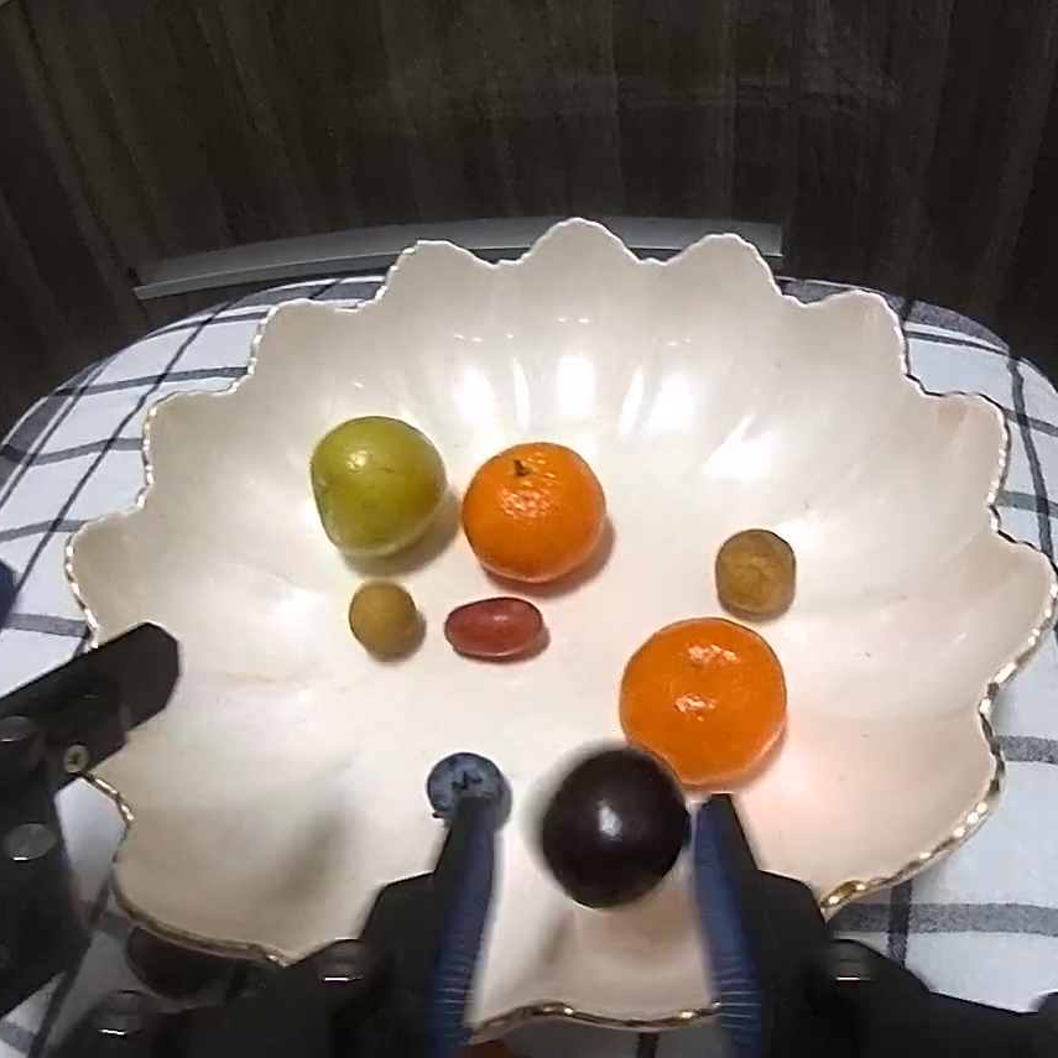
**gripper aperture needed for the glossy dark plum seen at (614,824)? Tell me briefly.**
Just about 2.4cm.

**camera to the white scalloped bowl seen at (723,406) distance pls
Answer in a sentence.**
It's roughly 27.7cm from the lens.

